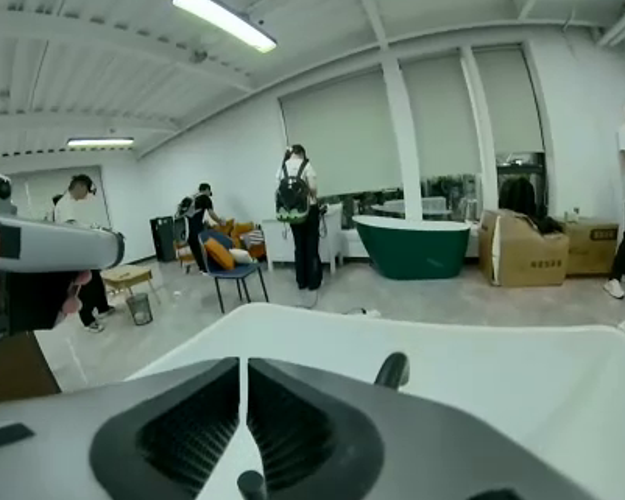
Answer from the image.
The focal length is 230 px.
How far do you reckon point (139,368) is from point (95,360)? Give it in m. 0.48 meters.
So how far away from us is point (225,260) in this picture? Give it in m. 2.04 meters.
Estimate the camera's range to point (245,89). Give it in m. 2.74 meters.
